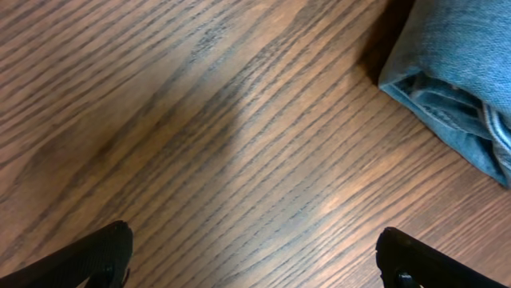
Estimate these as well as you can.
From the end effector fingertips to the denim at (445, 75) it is 10 centimetres.
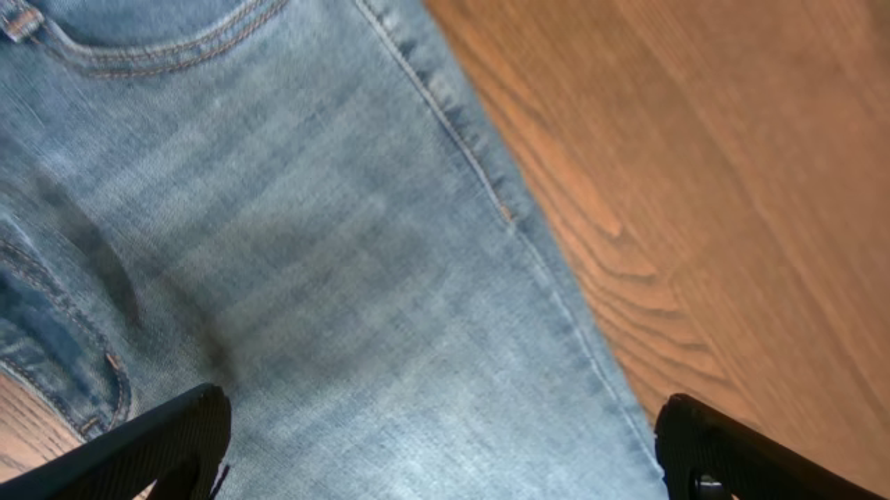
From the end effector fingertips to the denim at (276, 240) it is 13 centimetres.
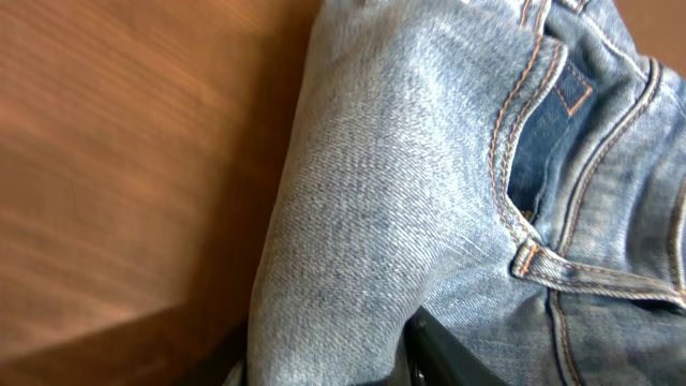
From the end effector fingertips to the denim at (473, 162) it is 6 centimetres.
